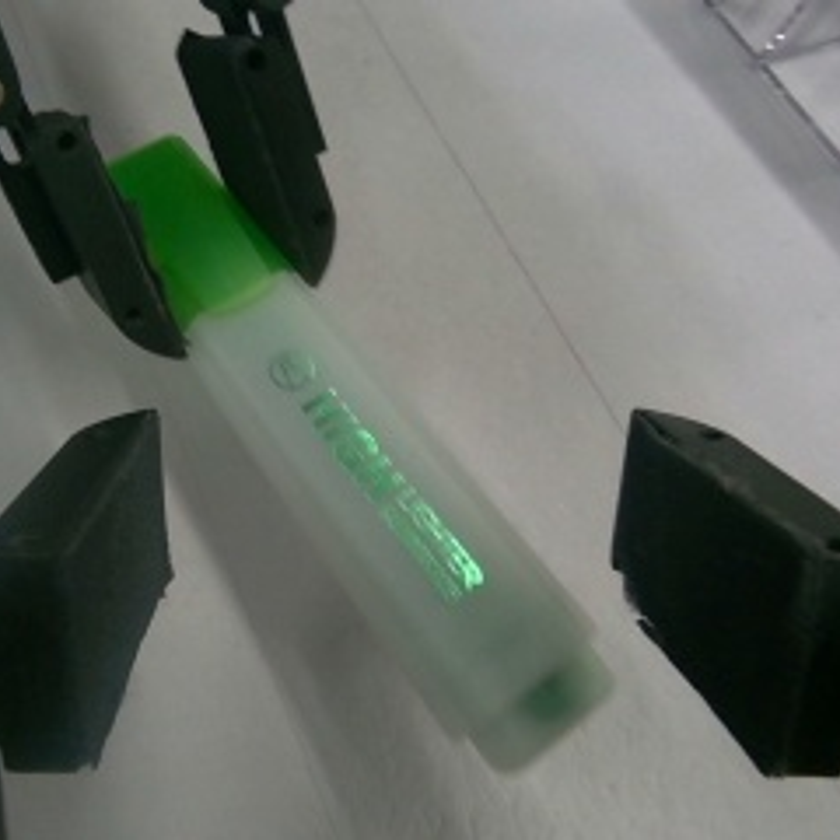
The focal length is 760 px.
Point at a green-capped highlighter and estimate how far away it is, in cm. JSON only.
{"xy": [481, 628], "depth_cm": 10.3}
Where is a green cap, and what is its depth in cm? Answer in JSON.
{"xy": [215, 253], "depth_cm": 13.1}
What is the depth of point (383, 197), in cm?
18.9
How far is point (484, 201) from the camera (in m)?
0.193
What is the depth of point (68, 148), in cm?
10.5
